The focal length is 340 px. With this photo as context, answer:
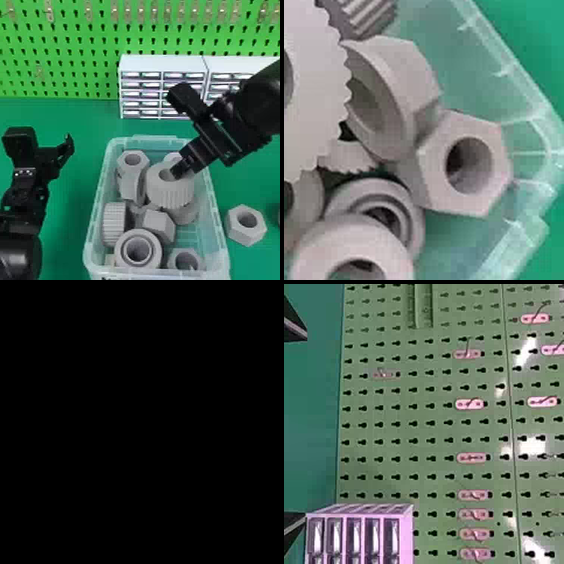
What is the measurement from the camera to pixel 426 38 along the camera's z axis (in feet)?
1.027

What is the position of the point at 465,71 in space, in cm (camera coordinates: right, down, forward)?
(3.7, -6.1, 31.0)

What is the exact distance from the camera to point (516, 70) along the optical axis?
28.0 centimetres

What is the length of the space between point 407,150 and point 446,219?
11.9 centimetres

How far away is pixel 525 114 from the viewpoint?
0.989ft

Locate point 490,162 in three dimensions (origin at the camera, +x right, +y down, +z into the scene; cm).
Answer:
(6.1, 2.1, 31.3)

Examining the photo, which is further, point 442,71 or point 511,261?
point 442,71

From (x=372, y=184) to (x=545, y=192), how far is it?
0.152 m

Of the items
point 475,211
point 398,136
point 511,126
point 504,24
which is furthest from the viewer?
point 504,24

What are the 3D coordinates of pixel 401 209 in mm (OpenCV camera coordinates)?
(-23, 69, 328)

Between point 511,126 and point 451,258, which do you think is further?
point 511,126

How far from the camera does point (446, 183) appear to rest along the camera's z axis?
0.288 m

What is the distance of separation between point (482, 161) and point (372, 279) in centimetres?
14.7

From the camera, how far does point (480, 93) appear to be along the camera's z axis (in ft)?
1.051

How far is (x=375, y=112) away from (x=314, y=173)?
0.078 meters

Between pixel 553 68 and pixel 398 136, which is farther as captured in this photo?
pixel 553 68

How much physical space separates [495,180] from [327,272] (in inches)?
6.47

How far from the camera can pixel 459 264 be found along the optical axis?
28.3cm

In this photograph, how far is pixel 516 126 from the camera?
0.320 metres

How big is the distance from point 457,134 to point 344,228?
0.123m

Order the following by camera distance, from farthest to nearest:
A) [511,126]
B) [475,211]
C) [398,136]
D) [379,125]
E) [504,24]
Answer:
1. [504,24]
2. [511,126]
3. [475,211]
4. [379,125]
5. [398,136]

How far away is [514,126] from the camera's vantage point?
0.322 m

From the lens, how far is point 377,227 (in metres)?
0.258
